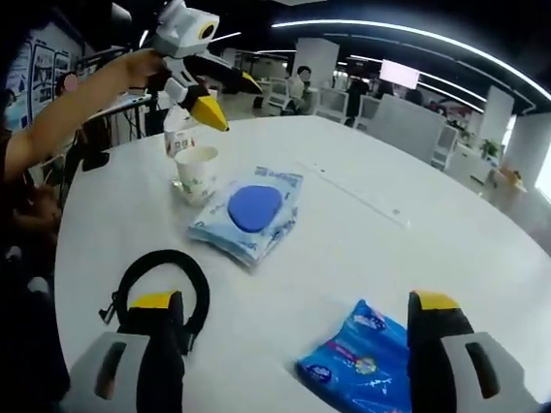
Tell me if the spot at pixel (323, 164) is farther away than the spot at pixel (138, 290).
A: Yes
B: No
Answer:
A: Yes
From where this photo was taken, how far away is the spot at pixel (272, 123)?
A: 0.798m
B: 0.445m
C: 1.429m
Answer:
A: 0.798m
I'm trying to figure out how much farther back the spot at pixel (298, 28) is than the spot at pixel (267, 155). Any idea?
A: 2.913m
B: 1.058m
C: 1.755m
Answer:
A: 2.913m
Estimate depth: the spot at pixel (302, 211).
A: 0.198m
B: 0.607m
C: 0.346m
Answer:
C: 0.346m
distance camera the spot at pixel (366, 260)
A: 0.589m
B: 1.288m
C: 0.123m
D: 0.270m
Answer:
D: 0.270m
What's the 3D distance the spot at pixel (302, 211) to the spot at pixel (138, 290)?
A: 0.278m
B: 0.143m
C: 0.038m
D: 0.073m
Answer:
A: 0.278m
Distance from the spot at pixel (298, 28) to the spot at pixel (366, 260)?
A: 2.632m
B: 10.659m
C: 5.296m
D: 21.451m
Answer:
C: 5.296m
